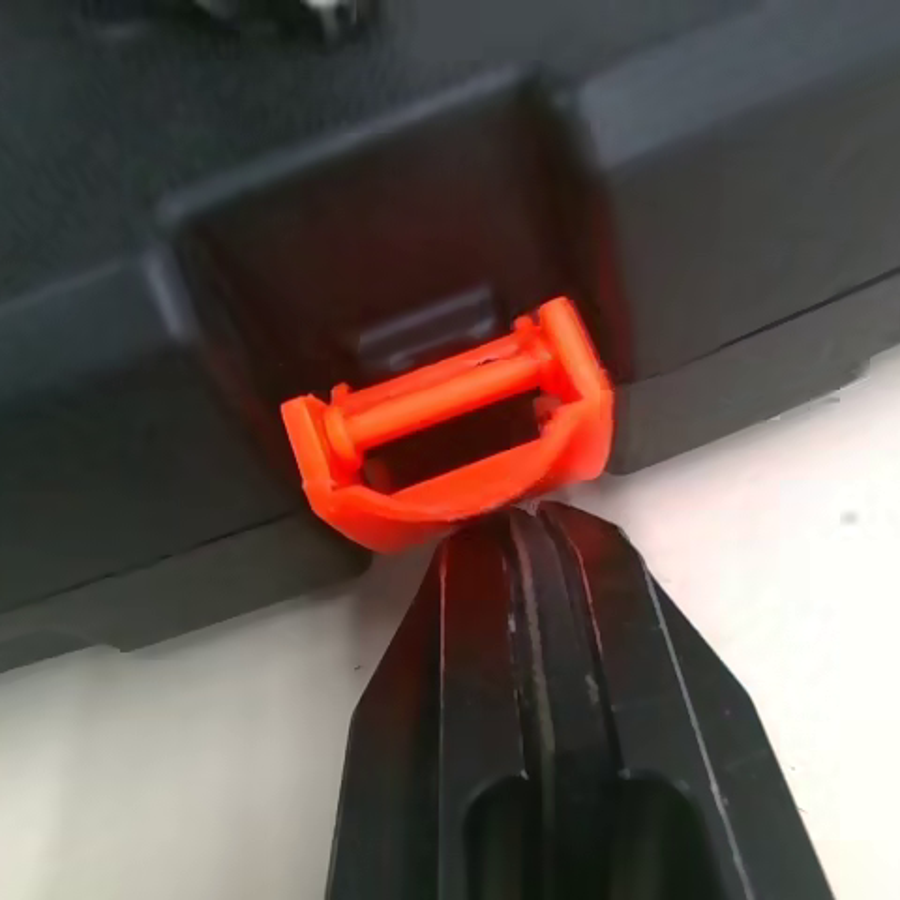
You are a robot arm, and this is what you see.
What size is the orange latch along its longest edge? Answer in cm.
2.9 centimetres
